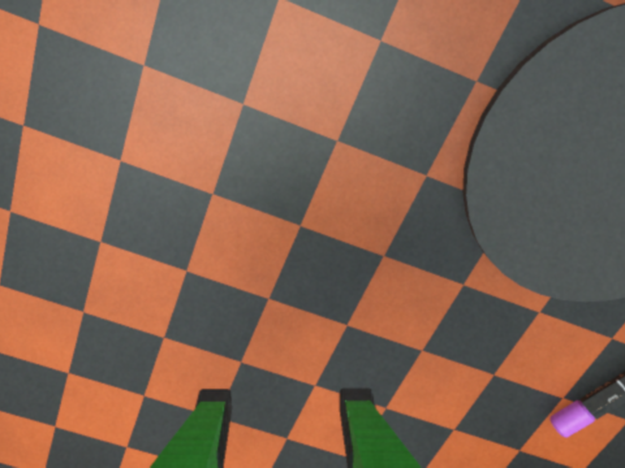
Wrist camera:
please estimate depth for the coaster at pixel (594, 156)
approx. 15.2 cm

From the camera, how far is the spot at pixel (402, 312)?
approx. 17.9 cm

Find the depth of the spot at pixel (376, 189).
approx. 15.9 cm

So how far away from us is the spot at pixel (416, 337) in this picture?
approx. 18.4 cm

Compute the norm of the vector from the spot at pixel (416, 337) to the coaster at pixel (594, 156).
approx. 8.5 cm

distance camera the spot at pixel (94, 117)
approx. 14.6 cm

